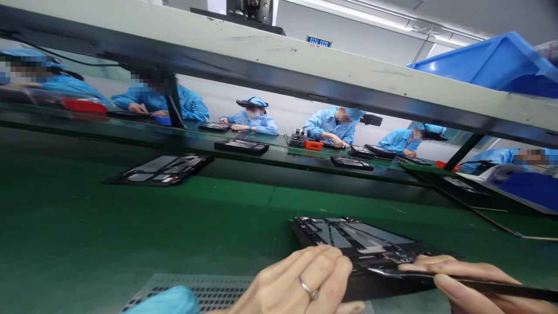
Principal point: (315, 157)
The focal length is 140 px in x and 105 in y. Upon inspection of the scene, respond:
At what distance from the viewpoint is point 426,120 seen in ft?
2.876

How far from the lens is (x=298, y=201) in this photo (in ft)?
1.398

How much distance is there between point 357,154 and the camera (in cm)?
103.6

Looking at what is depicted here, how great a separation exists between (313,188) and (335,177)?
0.244 metres

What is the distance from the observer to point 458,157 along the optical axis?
3.730 feet

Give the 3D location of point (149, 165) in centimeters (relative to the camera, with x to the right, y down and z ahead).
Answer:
(-55.1, 3.6, 45.9)

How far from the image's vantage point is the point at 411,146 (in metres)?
1.578

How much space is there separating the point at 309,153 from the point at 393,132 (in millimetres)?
1010

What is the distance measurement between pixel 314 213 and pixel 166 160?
0.594 metres

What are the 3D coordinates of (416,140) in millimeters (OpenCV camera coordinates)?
(1160, -255, 1582)

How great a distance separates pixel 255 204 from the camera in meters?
0.382

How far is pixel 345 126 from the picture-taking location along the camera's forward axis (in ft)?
4.717

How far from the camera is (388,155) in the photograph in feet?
3.795

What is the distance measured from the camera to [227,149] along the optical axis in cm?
72.5

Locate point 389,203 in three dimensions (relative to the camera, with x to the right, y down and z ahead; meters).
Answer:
(0.281, 0.232, 0.522)
